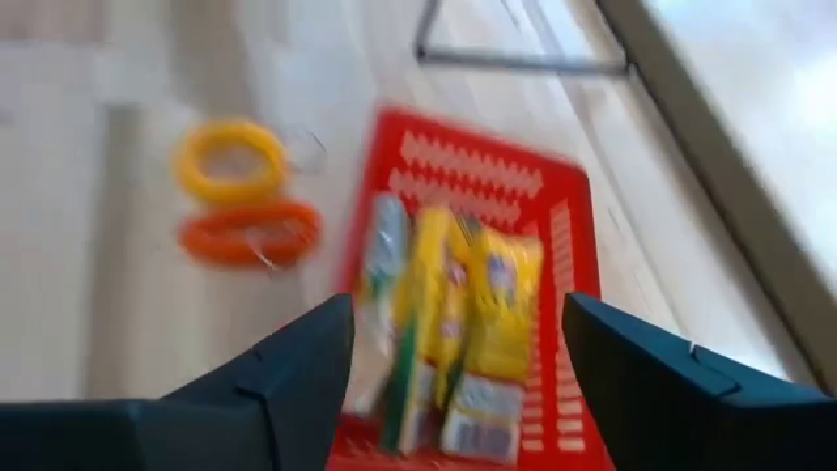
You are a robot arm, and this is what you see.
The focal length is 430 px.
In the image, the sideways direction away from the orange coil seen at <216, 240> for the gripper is right.
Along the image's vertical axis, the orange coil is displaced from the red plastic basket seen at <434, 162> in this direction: down.
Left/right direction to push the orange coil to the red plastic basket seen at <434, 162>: right.
